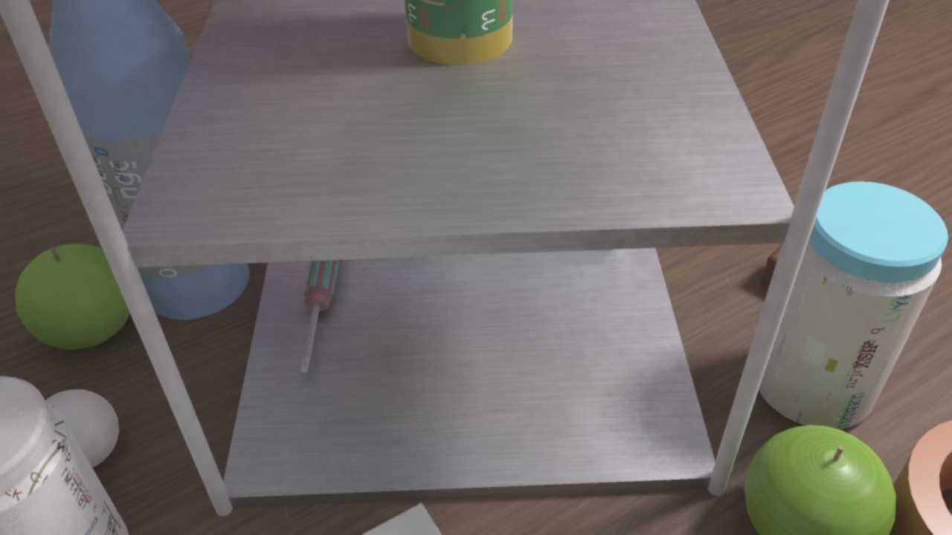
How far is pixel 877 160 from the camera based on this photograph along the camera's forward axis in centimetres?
70.8

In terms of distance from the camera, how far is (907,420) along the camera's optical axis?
519 mm

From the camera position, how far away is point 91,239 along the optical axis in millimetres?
653

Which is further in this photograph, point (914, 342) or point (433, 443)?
point (914, 342)

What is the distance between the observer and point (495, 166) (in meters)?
0.381

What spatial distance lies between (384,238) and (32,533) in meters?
0.212

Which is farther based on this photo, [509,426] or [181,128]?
[509,426]

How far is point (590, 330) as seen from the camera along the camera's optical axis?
0.562 meters

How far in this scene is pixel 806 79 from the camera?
0.800m

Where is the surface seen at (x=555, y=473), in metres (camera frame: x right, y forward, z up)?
(0.045, 0.483, -0.117)

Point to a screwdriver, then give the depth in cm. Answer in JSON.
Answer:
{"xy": [317, 299], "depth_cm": 56.6}

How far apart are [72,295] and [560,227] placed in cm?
33.9

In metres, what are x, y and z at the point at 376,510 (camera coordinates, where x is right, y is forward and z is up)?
(-0.056, 0.481, -0.137)

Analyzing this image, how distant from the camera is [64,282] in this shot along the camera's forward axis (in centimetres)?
53.1

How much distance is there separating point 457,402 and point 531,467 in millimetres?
63

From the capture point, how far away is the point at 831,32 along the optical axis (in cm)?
86.3

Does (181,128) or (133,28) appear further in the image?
(133,28)

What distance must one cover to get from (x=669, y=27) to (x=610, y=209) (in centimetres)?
16.3
